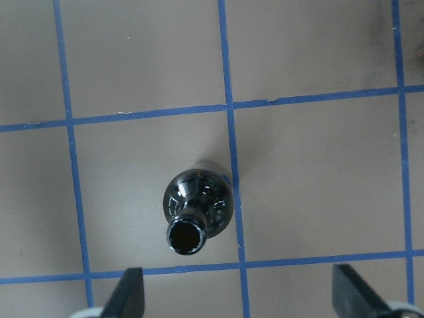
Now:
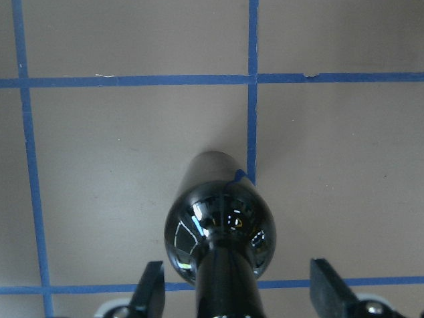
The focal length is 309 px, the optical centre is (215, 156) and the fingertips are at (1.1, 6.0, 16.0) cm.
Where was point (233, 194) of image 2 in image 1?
[206, 177]
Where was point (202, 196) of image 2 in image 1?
[185, 178]
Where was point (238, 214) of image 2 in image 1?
[208, 188]
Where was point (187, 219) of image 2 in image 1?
[174, 194]
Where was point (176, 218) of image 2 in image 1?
[168, 196]
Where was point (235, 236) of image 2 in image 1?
[204, 198]
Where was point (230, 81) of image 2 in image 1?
[213, 109]
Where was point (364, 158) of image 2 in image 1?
[321, 158]
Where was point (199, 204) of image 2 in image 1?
[182, 183]
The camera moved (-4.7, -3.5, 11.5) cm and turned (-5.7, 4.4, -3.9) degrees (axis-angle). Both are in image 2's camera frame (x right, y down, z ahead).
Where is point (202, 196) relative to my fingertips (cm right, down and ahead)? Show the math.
Match in image 1: (185, 178)
Lens distortion: small
Without the rotation = (185, 178) rotated by (5.7, -4.4, 3.9) degrees = (160, 144)
Disparity in y = 144 - 196 = -52 px
Pixels from centre = 144 - 156 = -12 px
Depth = (focal length · move down - pixels from centre · move ahead) / disparity = (309 · (-3.5) - (-12) · 11.5) / (-52) = (-1081.5 - (-138)) / (-52) = -943.5 / (-52) = 18.1 cm
Right of the camera = (x - centre x) · depth / focal length = (202 - 215) · 18.1 / 309 = -0.8 cm
Down from the camera = (y - centre y) · depth / focal length = (196 - 156) · 18.1 / 309 = 2.3 cm
From the fingertips = (right, down, depth) - fingertips = (-0.8, 2.3, 18.1) - (1.1, 6.0, 16.0) = (-1.9, -3.7, 2.1) cm
If I closed now, would that point be between the fingertips? no
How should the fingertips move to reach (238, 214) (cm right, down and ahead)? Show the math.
Match in image 1: (208, 188)
Lens distortion: small
Without the rotation = (208, 188) rotated by (5.7, -4.4, 3.9) degrees = (183, 156)
Disparity in y = 156 - 214 = -58 px
Pixels from centre = 156 - 156 = 0 px
Depth = (focal length · move down - pixels from centre · move ahead) / disparity = (309 · (-3.5) - 0 · 11.5) / (-58) = (-1081.5 - 0) / (-58) = -1081.5 / (-58) = 18.6 cm
Right of the camera = (x - centre x) · depth / focal length = (238 - 215) · 18.6 / 309 = 1.4 cm
Down from the camera = (y - centre y) · depth / focal length = (214 - 156) · 18.6 / 309 = 3.5 cm
From the fingertips = (right, down, depth) - fingertips = (1.4, 3.5, 18.6) - (1.1, 6.0, 16.0) = (0.3, -2.5, 2.6) cm
If I closed now, would that point be between the fingertips? no
